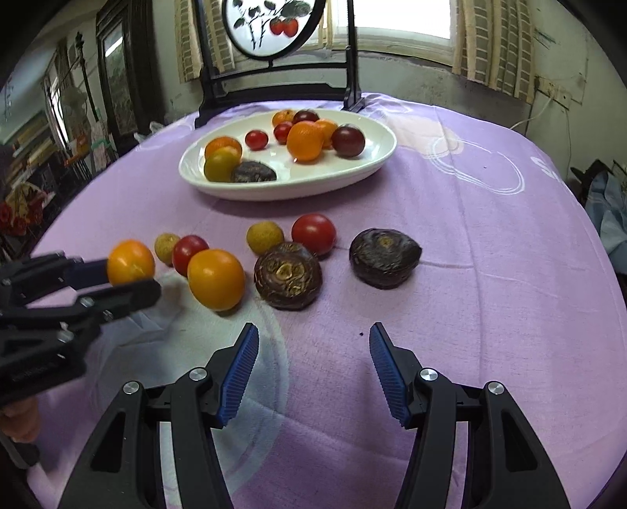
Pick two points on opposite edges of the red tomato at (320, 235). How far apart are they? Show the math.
True size ≈ 3.0 cm
Opposite edges: (296, 220), (333, 244)
Apparent size = √((333 - 296)² + (244 - 220)²) = 44 px
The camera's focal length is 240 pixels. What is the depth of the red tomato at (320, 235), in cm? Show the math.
Depth = focal length · true size / apparent size = 240 · 3.0 / 44 = 16.4 cm
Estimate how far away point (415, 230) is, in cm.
18.3
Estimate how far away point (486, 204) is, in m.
0.198
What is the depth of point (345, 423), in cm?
10.2
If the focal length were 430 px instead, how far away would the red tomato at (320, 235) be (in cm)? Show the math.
Depth = focal length · true size / apparent size = 430 · 3.0 / 44 = 29.3 cm
